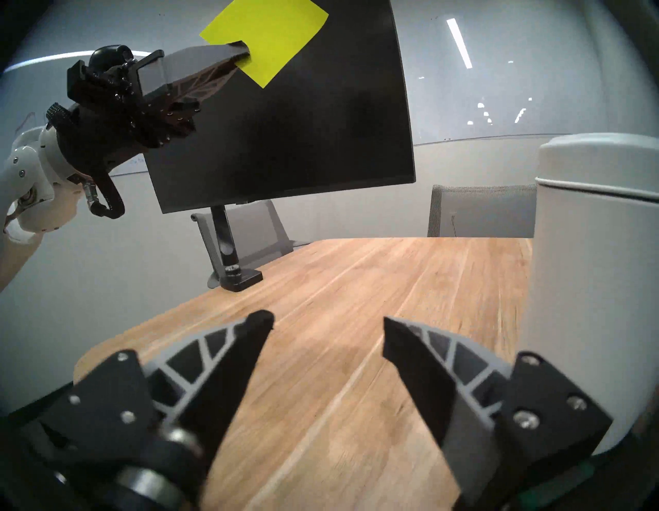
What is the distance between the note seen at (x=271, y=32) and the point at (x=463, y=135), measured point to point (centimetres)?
267.5 centimetres
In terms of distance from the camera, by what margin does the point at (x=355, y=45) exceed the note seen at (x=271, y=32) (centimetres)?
18.4 centimetres
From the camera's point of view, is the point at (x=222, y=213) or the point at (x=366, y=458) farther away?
The point at (x=222, y=213)
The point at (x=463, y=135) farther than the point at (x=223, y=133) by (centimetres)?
172.1 centimetres
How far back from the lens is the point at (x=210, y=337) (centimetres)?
8.6 centimetres
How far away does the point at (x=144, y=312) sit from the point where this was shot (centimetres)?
156.8 centimetres
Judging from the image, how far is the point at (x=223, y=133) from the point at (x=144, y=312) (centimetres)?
159.7 centimetres
